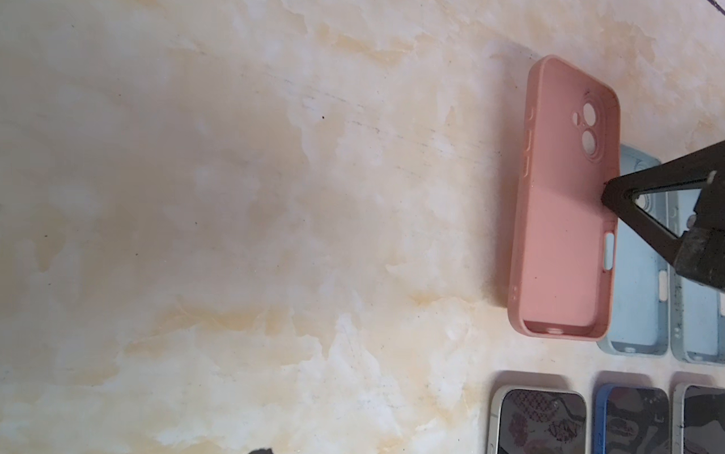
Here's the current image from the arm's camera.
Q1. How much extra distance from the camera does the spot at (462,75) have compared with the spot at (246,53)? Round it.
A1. 2 inches

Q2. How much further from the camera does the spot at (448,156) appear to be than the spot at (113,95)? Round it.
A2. 2 inches

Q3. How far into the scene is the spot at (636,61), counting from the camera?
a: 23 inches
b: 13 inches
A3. b

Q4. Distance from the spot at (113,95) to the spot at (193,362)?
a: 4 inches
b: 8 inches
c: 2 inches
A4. a

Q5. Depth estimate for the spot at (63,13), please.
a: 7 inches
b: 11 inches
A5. a

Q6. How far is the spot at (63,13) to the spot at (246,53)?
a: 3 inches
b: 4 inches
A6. a

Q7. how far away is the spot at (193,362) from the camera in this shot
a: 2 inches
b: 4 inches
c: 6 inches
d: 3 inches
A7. c

